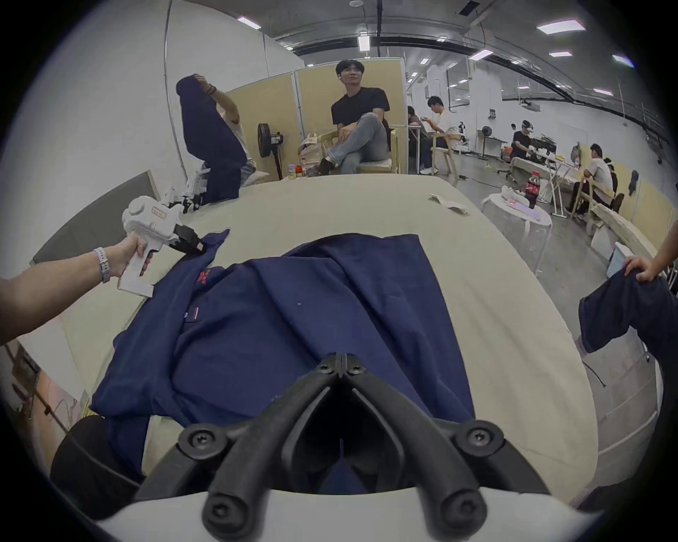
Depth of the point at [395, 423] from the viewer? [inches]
2.3 inches
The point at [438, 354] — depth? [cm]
19.6 centimeters
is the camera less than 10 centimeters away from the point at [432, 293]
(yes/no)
no
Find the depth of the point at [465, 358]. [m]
0.192 meters
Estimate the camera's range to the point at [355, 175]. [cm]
89.7 centimeters
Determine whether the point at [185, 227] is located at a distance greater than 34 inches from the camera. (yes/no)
no
